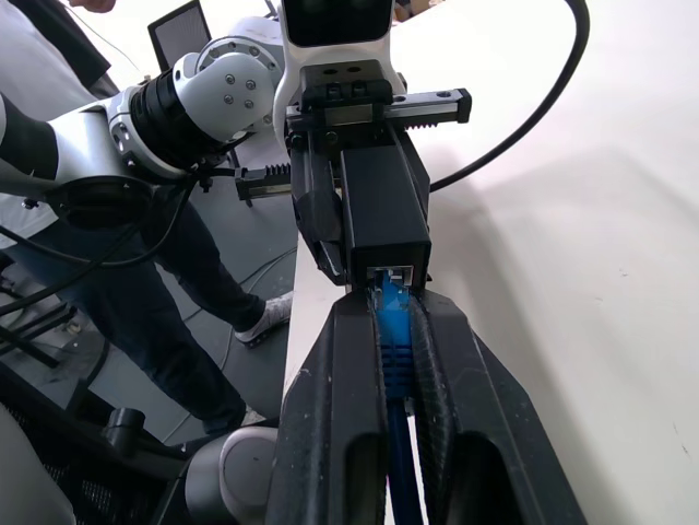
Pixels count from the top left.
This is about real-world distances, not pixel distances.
A straight line from point <326, 84> to point <92, 168> would be 19.2 cm long.
Point <519, 260> and point <109, 438> are 40.4 cm apart.
Looking through the camera, point <326, 84> is about 15.7 cm away.
Relative to the camera, point <109, 438> sits at a depth of 40.9 cm.
From the camera's viewpoint, the farther of point <92, 168> and point <389, 249> is point <92, 168>.
Looking at point <519, 260> and point <597, 290>, the camera sits closer to point <597, 290>.
From the lens, point <299, 133> is about 15.6 cm away.
Straight-line distance, point <597, 290> to point <299, 133>: 15.9 cm.
